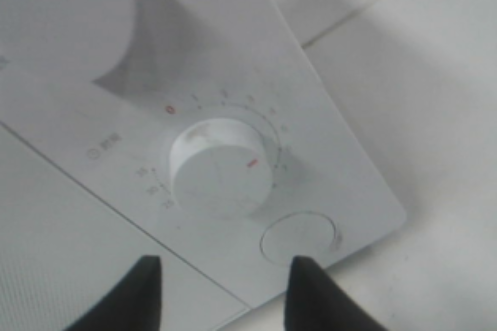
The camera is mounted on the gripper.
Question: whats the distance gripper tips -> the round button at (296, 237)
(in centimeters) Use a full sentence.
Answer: The round button at (296, 237) lies roughly 8.2 cm from the fingertips.

